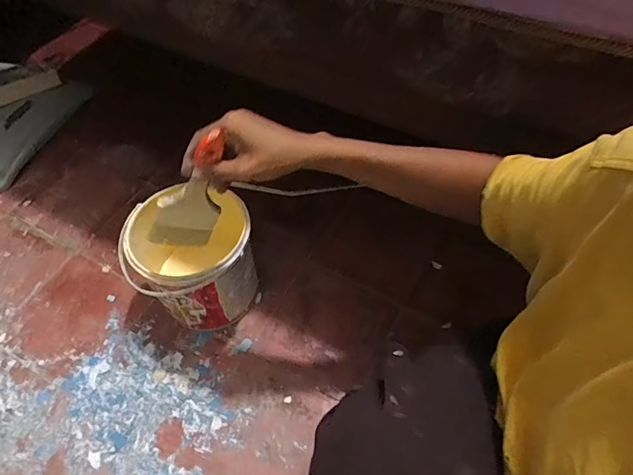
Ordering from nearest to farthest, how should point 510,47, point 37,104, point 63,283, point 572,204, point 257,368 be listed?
point 572,204 < point 510,47 < point 257,368 < point 63,283 < point 37,104

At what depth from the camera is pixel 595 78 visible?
1.372 feet

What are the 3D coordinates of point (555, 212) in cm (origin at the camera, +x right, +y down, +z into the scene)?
(16.4, -1.7, 29.3)

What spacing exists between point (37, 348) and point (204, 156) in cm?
50.8

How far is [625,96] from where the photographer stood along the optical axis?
1.366 feet

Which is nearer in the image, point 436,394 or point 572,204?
point 572,204

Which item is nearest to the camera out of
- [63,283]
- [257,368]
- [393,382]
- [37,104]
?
[393,382]

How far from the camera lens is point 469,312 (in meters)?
0.740

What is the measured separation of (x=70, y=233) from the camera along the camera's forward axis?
32.83 inches

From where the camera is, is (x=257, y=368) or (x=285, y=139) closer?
(x=285, y=139)

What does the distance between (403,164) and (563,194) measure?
176mm

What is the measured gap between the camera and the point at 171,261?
2.456 ft

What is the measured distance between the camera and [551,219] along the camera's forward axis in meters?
0.302

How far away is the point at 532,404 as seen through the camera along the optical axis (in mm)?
284

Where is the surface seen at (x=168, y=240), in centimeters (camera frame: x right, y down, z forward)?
(-18.8, 0.4, 54.1)

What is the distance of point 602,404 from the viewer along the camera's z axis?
0.746 ft

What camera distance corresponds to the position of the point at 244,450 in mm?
626

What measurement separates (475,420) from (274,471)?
381mm

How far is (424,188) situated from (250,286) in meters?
0.358

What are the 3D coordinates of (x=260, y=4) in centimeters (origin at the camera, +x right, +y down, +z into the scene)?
(-7.1, -29.2, 53.6)

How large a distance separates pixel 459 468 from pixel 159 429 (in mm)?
488

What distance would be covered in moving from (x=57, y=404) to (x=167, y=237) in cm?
35.0

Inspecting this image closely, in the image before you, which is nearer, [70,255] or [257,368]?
[257,368]
